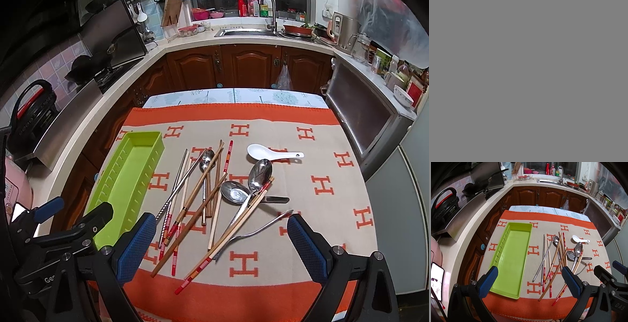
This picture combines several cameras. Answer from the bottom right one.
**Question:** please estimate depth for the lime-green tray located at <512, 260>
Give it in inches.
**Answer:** Depth: 11.2 inches.

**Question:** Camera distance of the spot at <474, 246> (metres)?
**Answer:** Its depth is about 0.329 metres.

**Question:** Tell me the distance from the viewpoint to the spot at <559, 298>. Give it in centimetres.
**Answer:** It's about 20.1 centimetres away.

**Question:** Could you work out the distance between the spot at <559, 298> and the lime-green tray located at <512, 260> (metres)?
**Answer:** Approximately 0.229 metres.

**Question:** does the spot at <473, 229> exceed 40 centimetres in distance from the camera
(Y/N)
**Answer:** N

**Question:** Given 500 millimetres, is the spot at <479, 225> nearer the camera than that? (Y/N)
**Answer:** Y

